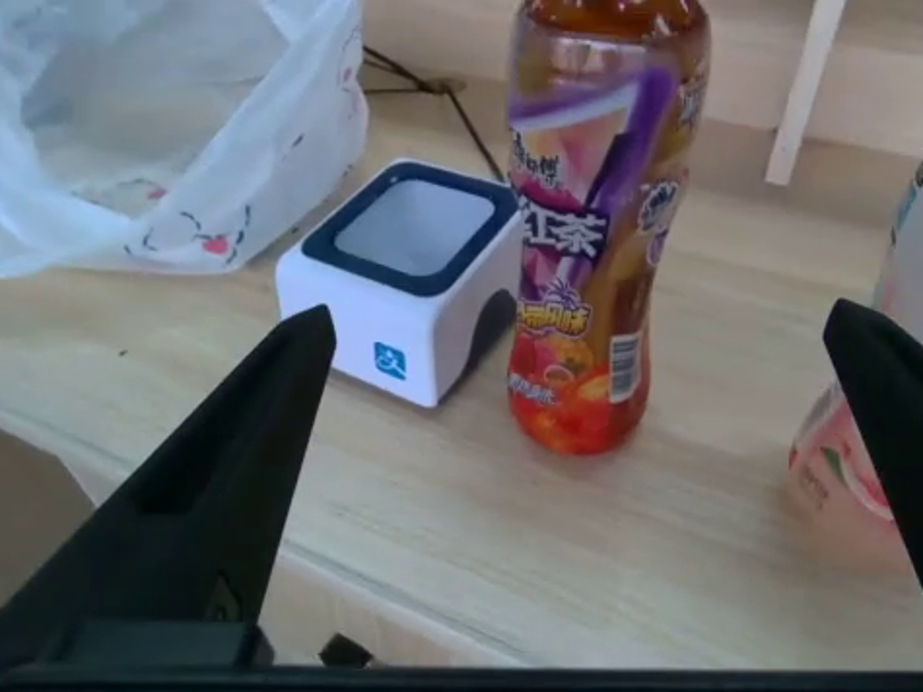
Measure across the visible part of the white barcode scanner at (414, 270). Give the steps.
True size ≈ 11.0 cm
Edges: (343, 204), (492, 343)
Size in pixels = √((492 - 343)² + (343 - 204)²) = 204 px
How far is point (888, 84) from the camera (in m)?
0.505
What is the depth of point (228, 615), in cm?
7.8
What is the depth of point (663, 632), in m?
0.245
